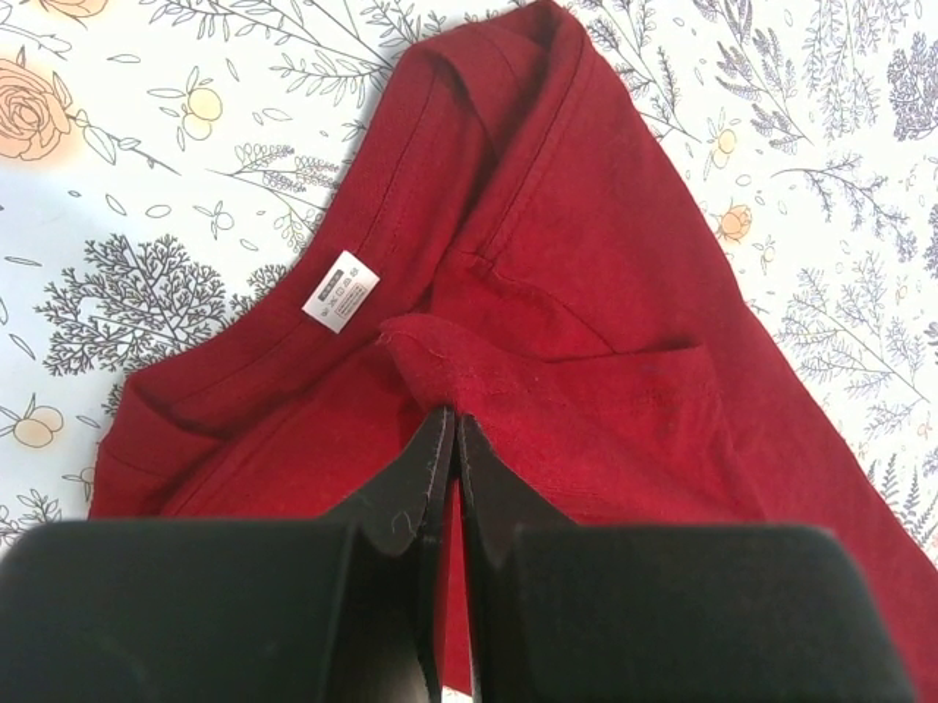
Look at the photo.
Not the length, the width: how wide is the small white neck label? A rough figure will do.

16 mm

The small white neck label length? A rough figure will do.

25 mm

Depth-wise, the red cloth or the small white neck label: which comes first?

the small white neck label

